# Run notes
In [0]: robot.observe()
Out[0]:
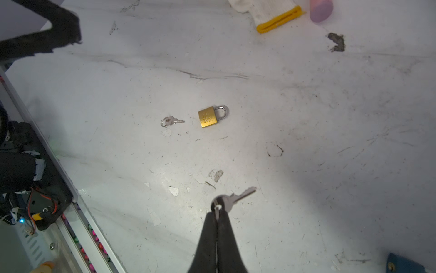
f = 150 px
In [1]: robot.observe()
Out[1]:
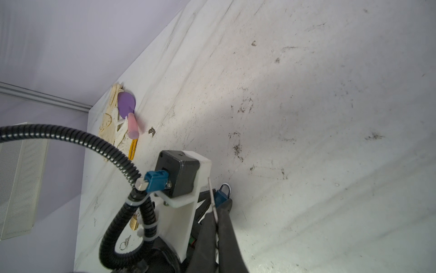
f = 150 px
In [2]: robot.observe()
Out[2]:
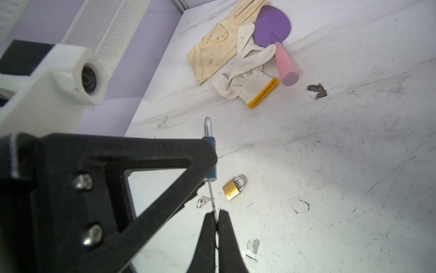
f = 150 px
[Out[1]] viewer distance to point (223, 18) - 31.1 centimetres
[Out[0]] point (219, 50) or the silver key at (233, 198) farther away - point (219, 50)
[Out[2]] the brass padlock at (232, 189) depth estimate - 26.0 centimetres
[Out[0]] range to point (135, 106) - 26.7 centimetres
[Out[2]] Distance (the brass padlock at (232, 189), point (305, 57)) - 25.8 centimetres
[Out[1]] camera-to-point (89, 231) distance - 53.1 centimetres
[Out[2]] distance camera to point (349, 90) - 22.6 centimetres
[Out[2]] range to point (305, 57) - 27.8 centimetres
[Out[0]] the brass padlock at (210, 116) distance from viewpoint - 22.5 centimetres
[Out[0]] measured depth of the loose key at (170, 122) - 24.8 centimetres
